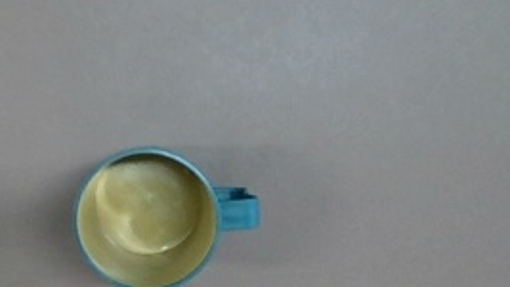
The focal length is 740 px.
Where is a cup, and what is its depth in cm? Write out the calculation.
Location: (153, 215)
Endpoints: (83, 188), (213, 253)
Span in the image = √((213 − 83)² + (253 − 188)²) = 145 px
Physical span ≈ 9.9 cm
Distance from the camera = focal length × physical span / span in the image = 740 × 9.9 / 145 = 50.5 cm
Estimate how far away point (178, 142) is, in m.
0.504
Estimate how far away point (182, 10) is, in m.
0.489
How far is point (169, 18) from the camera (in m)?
0.489
